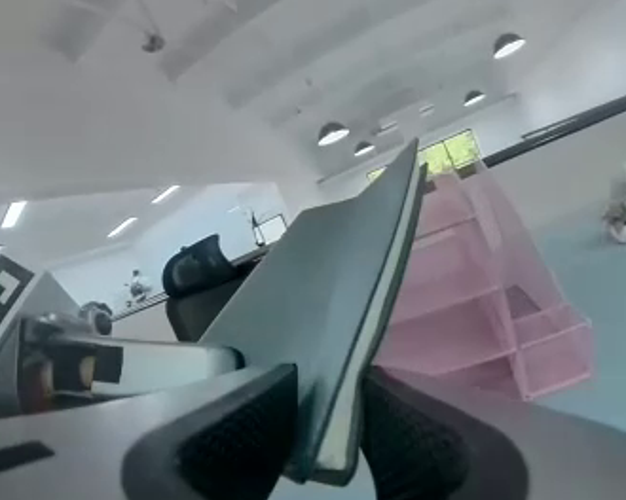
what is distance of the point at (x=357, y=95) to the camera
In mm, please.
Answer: 5136
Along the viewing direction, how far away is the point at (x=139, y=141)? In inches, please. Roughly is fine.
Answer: 118
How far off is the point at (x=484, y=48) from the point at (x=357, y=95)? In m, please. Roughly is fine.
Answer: 2.67
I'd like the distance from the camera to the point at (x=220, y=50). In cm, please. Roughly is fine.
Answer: 321
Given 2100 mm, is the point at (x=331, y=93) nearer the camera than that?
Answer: no
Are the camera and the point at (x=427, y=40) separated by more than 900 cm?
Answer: no
